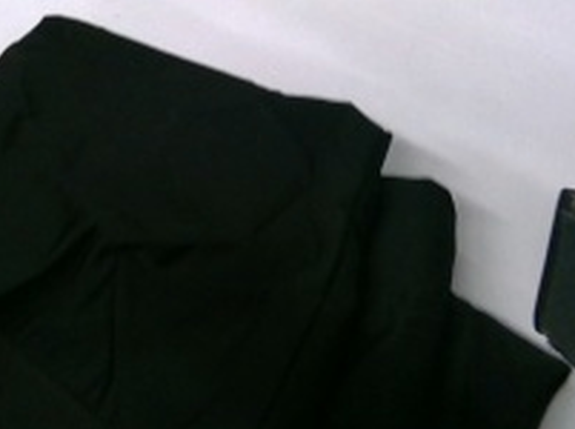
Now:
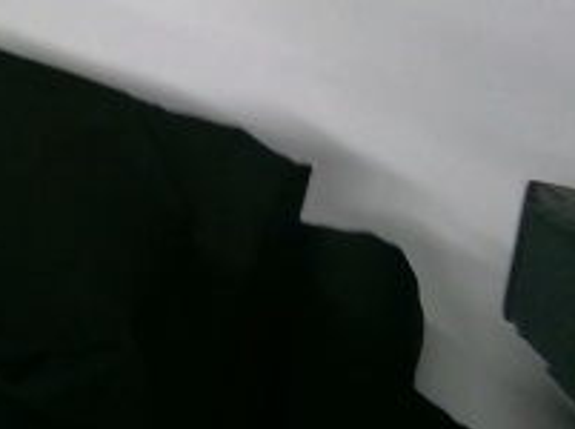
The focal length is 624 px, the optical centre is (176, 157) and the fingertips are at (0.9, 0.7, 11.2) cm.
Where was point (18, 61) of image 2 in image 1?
[159, 53]
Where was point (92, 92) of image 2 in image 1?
[223, 80]
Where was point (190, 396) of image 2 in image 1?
[288, 284]
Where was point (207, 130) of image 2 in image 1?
[319, 108]
